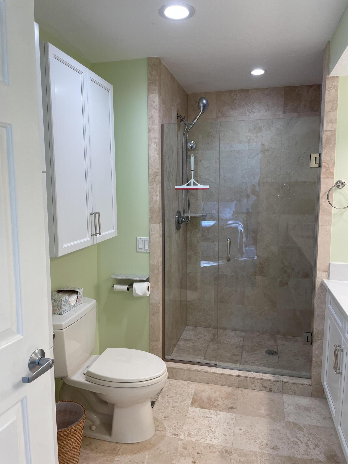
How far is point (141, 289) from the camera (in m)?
2.552
